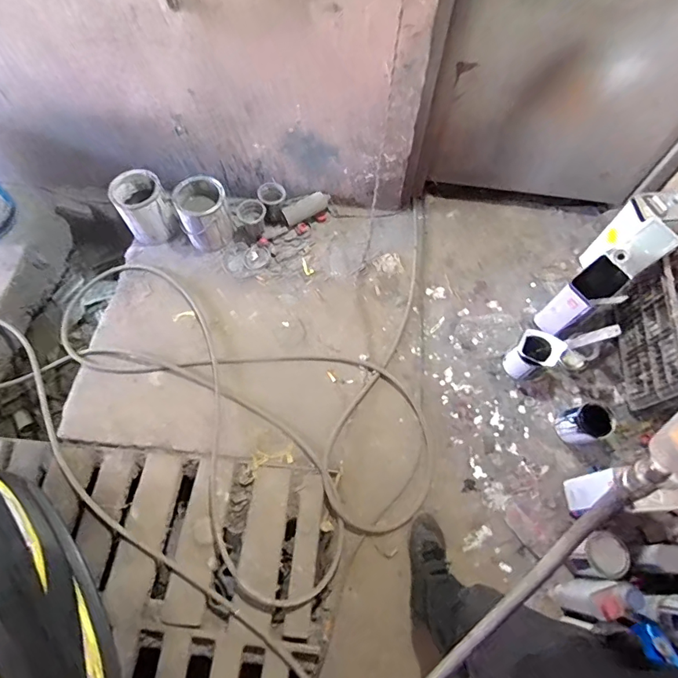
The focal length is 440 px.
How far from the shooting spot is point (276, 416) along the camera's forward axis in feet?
4.55

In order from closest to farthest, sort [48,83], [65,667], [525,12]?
[65,667]
[525,12]
[48,83]

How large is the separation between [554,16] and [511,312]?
0.86 m

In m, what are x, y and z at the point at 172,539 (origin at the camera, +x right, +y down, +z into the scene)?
(-0.498, 0.602, 1.316)

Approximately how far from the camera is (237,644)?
45.26 inches

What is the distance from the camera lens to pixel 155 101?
137.0 centimetres

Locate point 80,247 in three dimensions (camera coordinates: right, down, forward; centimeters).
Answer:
(-116.8, -41.5, 198.1)

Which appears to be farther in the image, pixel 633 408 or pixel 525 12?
pixel 633 408

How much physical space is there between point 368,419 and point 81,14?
4.472 ft

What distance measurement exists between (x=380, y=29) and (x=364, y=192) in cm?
60.8

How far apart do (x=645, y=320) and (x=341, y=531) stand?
117.6 cm

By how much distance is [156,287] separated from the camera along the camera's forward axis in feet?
5.18

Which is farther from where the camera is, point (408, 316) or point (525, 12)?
point (408, 316)

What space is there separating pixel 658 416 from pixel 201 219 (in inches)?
63.43

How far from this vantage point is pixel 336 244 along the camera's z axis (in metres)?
1.66

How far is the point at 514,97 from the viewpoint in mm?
1376

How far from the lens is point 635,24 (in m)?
1.12

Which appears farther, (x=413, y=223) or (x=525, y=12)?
(x=413, y=223)

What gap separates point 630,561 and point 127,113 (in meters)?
1.97

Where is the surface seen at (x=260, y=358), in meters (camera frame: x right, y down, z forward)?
(-0.262, 0.065, 1.464)

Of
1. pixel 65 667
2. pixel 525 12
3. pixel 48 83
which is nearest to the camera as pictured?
pixel 65 667

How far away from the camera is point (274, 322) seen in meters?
1.51

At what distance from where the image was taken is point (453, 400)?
1416mm
